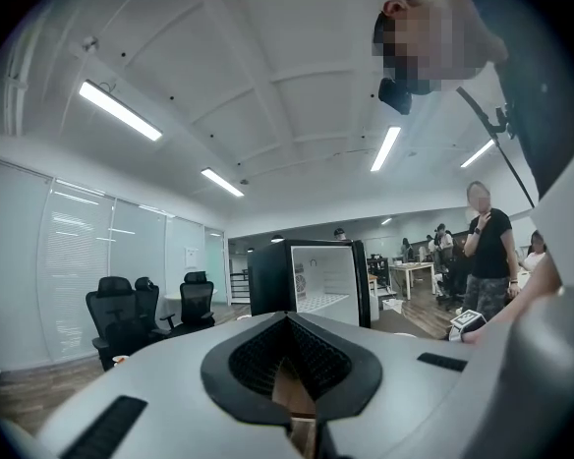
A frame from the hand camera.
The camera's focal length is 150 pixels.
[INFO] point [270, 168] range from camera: 150.8 inches
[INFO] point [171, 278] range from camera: 97.2 inches
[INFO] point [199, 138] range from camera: 94.1 inches
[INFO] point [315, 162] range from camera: 144.8 inches
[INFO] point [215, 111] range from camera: 83.1 inches
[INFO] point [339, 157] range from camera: 138.0 inches
